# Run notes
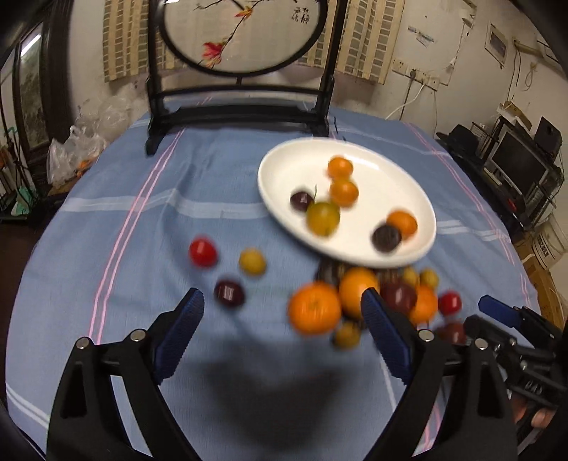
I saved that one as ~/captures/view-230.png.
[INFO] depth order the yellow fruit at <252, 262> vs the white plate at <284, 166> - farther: The white plate
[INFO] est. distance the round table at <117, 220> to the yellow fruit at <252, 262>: 19.5 centimeters
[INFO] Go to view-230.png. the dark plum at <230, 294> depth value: 17.4 centimeters
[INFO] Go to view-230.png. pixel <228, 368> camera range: 14.9 centimeters
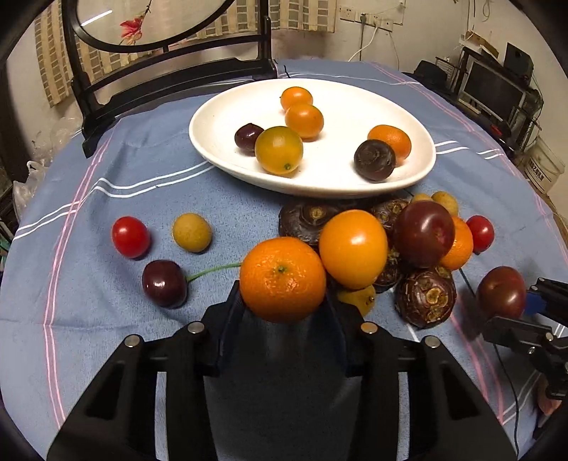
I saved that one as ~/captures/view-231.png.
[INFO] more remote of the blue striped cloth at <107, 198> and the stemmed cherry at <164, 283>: The blue striped cloth
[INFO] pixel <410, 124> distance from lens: 20.4 centimeters
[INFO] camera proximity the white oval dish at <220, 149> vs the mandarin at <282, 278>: The mandarin
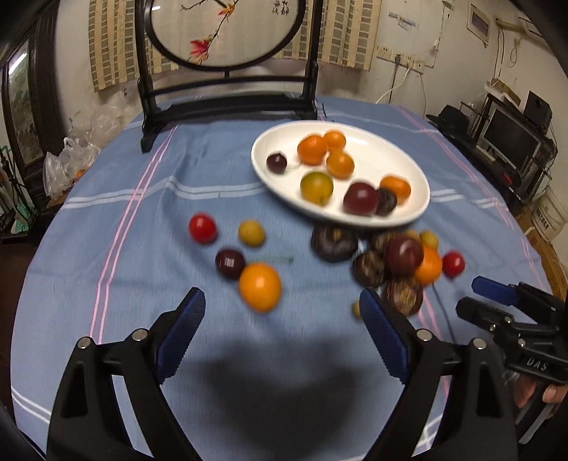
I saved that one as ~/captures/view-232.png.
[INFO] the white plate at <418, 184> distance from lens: 26.6 centimeters
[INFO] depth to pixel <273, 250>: 21.4 centimeters
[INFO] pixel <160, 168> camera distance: 28.9 centimeters
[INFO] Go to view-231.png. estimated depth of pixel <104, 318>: 10.4 centimeters
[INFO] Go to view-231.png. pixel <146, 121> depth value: 26.5 centimeters
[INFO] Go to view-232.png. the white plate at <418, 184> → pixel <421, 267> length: 15.4 centimeters
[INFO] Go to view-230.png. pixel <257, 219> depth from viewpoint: 25.8 centimeters
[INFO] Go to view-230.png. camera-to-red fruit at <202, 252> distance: 19.4 centimeters
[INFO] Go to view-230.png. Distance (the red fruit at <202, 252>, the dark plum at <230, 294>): 4.9 centimeters
